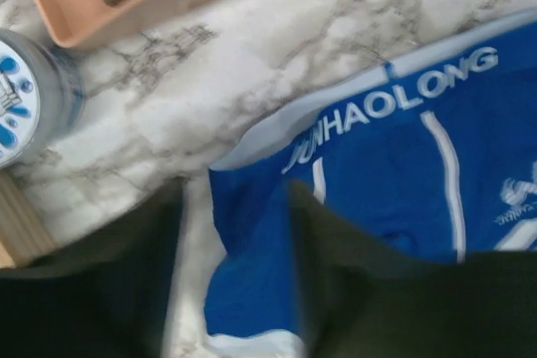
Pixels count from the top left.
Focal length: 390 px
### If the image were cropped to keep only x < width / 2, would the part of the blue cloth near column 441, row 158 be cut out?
yes

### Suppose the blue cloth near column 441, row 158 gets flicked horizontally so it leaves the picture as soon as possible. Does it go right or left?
right

